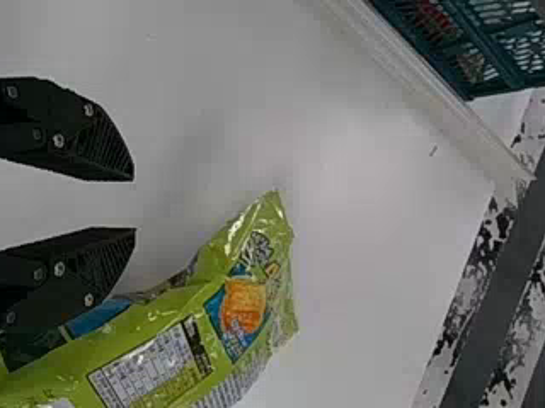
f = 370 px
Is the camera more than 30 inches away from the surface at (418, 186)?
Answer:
No
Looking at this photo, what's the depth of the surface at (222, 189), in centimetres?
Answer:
32.4 centimetres
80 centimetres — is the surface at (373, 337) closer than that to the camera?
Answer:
Yes
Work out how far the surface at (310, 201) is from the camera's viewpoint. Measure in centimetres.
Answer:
37.2 centimetres
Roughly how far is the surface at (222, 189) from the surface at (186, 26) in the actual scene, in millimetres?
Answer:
138 millimetres
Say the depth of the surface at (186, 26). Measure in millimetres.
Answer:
297 millimetres
